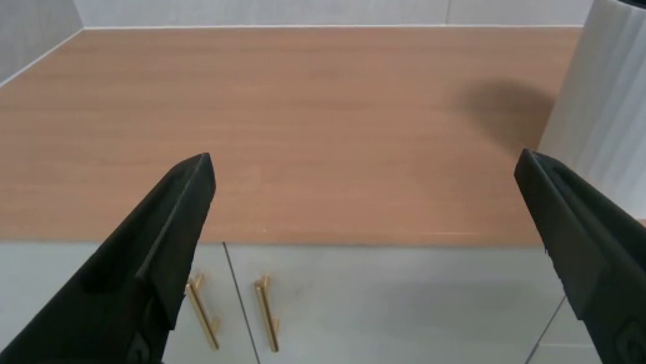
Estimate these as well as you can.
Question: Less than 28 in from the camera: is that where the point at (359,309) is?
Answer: Yes.

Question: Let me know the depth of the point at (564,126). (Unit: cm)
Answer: 43.1

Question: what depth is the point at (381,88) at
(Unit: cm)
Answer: 67.5

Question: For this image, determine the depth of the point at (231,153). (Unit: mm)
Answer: 541

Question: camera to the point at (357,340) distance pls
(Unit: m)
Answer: 0.602

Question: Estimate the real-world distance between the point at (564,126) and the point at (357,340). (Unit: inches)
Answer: 15.7

